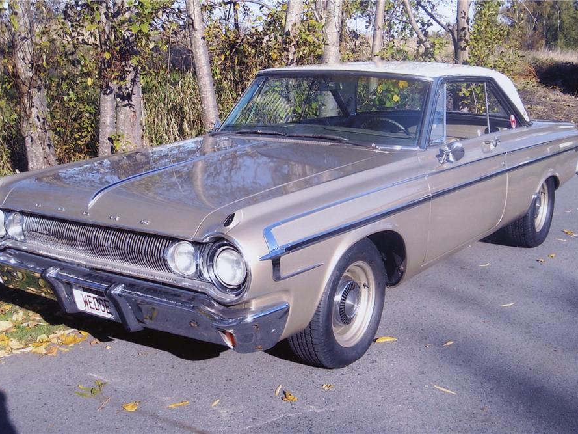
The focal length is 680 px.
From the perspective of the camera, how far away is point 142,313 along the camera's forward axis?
3317mm

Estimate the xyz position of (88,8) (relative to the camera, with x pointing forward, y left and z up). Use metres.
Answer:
(6.72, 1.99, 2.07)

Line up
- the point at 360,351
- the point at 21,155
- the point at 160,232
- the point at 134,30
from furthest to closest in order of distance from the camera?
the point at 21,155 → the point at 134,30 → the point at 360,351 → the point at 160,232

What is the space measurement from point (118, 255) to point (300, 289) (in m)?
0.96

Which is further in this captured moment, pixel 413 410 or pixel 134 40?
pixel 134 40

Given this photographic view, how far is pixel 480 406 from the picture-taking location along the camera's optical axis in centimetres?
343

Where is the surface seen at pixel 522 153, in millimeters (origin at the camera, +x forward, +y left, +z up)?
(5381, -1852, 506)

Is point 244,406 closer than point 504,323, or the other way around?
point 244,406

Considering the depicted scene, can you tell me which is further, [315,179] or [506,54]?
[506,54]

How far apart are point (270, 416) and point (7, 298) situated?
2.50m

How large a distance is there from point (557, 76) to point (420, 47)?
11100 mm

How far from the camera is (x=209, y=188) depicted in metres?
3.59

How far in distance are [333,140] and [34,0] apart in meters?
3.85

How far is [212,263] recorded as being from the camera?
3.16 meters

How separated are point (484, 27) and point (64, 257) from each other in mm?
8695

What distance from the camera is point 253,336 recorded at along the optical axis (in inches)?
123

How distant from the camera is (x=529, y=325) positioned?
4.47m

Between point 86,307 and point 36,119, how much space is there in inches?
151

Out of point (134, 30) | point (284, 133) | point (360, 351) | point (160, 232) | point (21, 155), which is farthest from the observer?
point (21, 155)

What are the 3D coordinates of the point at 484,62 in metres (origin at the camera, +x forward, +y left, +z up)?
(10.94, -3.16, 2.50)

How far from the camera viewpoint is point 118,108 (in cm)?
693

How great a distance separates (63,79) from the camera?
749 cm

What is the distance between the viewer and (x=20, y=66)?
21.7 feet
